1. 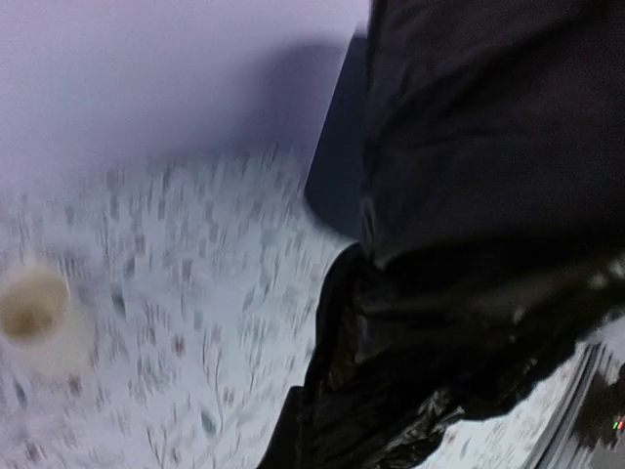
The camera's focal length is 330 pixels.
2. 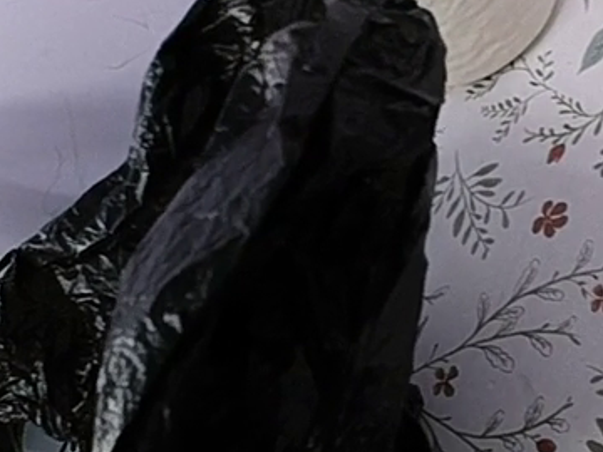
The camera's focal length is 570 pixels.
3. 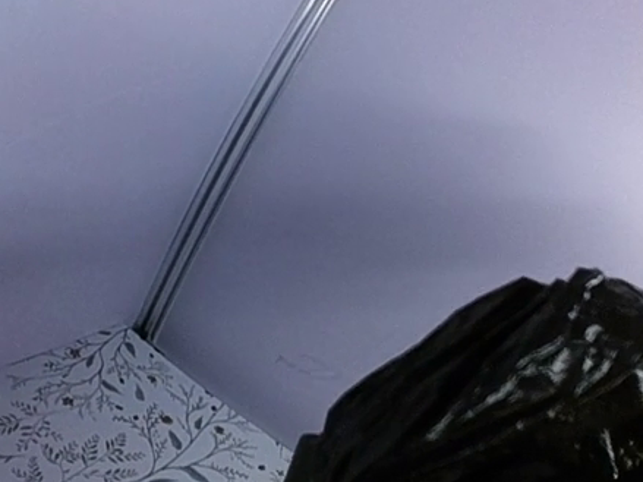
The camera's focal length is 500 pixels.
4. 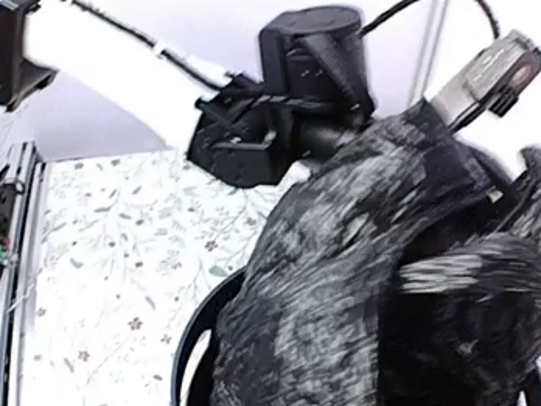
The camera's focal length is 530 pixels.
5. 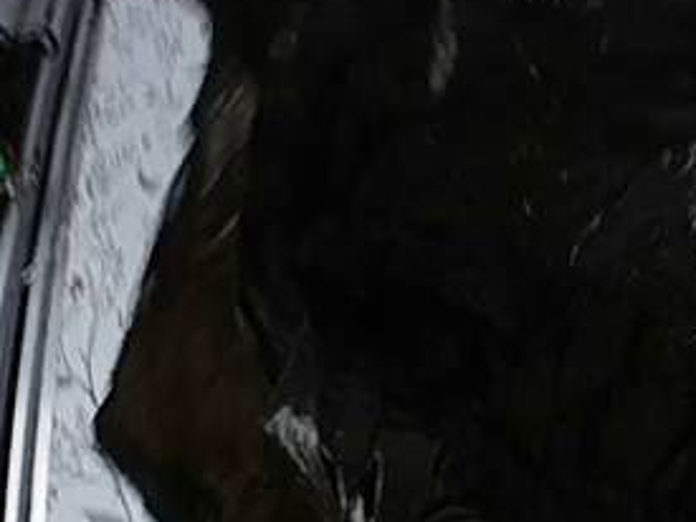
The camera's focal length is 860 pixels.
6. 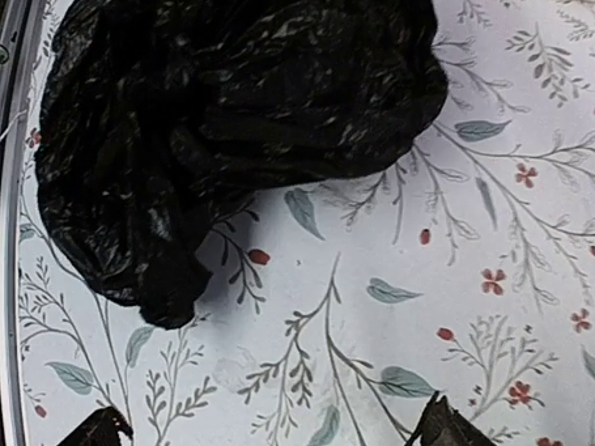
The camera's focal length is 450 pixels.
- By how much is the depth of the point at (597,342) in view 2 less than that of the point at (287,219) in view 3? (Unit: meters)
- 0.515 m
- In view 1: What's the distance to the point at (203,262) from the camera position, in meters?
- 0.363 m
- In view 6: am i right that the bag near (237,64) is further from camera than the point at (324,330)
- no
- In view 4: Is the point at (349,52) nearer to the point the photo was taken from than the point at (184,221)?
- yes
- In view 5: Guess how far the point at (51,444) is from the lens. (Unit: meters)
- 0.481 m
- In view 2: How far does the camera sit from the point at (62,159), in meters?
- 0.651 m
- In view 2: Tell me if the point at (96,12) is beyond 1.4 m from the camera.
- no
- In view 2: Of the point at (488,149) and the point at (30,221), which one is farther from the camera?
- the point at (30,221)
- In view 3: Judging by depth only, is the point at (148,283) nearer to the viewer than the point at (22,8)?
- no
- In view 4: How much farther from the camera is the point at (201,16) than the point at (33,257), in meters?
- 0.115 m
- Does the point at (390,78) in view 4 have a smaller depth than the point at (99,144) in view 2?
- no
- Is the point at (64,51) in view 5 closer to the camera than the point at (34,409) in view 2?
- no
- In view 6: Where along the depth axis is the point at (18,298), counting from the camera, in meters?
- 0.233 m
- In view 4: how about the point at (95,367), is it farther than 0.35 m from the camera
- yes
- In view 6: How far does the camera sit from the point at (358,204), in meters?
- 0.228 m
